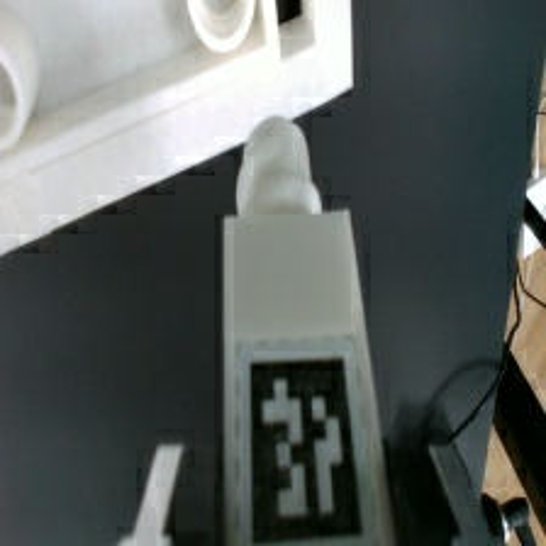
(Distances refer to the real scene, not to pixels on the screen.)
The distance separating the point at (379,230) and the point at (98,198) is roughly 8 inches.
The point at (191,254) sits 10 inches from the camera.
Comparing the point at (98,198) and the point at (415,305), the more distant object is the point at (415,305).
